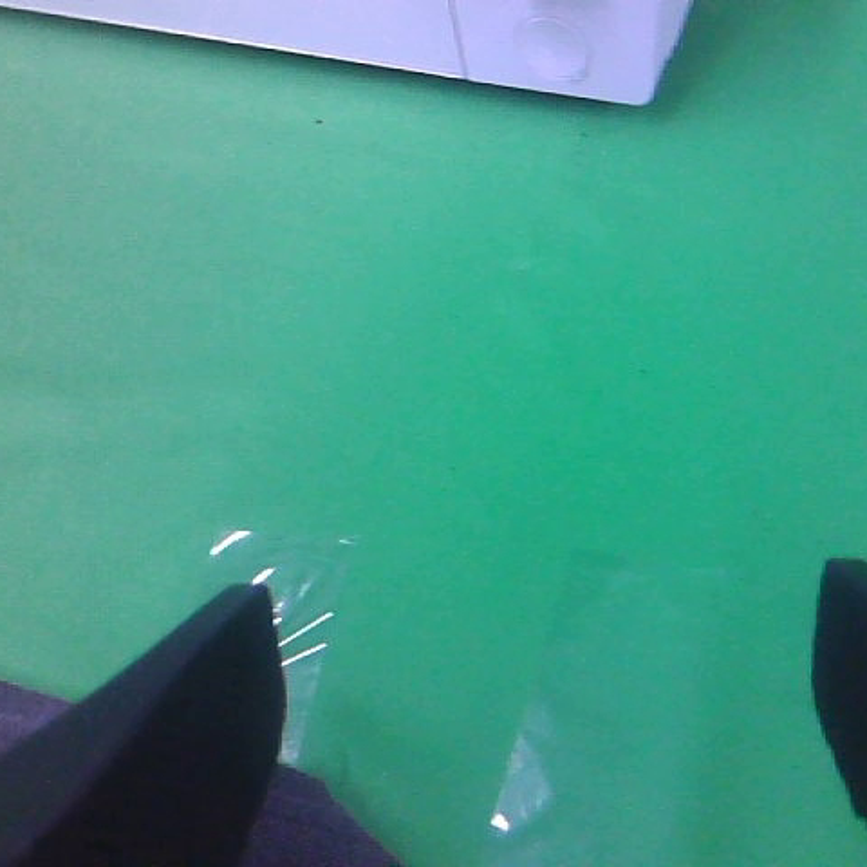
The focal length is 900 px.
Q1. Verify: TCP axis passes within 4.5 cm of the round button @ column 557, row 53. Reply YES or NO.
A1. NO

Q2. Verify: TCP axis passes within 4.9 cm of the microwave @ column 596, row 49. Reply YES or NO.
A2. NO

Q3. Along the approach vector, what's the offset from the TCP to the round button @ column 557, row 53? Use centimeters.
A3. ~33.9 cm

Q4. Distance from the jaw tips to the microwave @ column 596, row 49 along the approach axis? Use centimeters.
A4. ~32.8 cm

